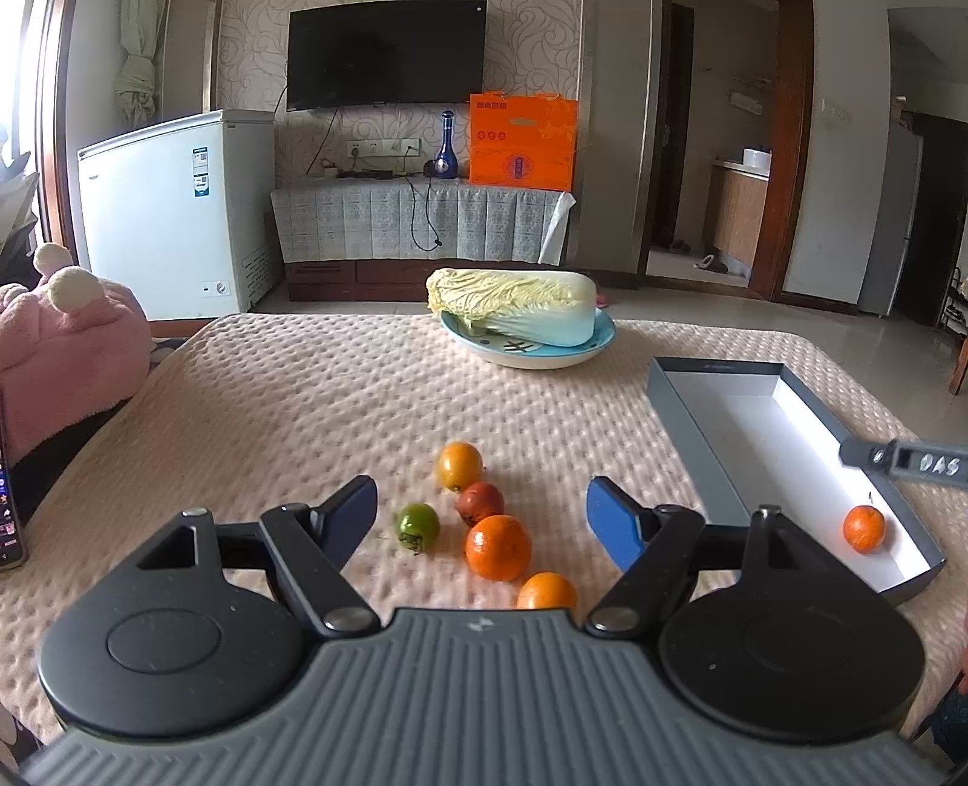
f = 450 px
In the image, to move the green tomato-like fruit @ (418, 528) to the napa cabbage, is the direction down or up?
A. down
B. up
B. up

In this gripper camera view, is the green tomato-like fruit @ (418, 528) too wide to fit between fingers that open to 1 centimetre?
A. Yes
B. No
A. Yes

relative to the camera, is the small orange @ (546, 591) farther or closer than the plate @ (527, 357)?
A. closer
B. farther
A. closer

